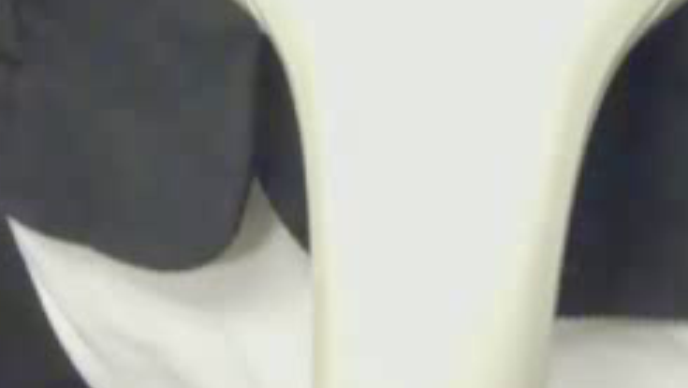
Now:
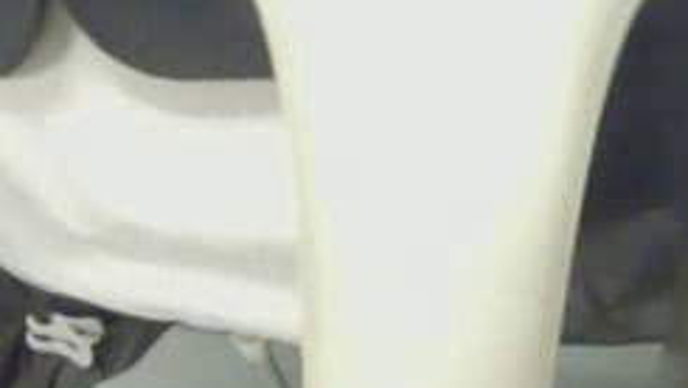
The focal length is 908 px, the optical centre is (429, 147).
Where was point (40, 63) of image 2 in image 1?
[234, 258]
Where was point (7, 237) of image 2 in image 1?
out of view
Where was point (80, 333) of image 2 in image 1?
out of view
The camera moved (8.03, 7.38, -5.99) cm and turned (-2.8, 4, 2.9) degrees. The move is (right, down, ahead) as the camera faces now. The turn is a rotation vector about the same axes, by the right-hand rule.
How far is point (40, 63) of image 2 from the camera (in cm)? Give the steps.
Same point in image 1: (234, 258)
Lens distortion: too large to triangulate
Depth by eye ≈ 36.3 cm
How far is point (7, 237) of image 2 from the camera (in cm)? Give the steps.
Same point in image 1: out of view, so can't triangulate
Depth by eye ≈ 44.1 cm
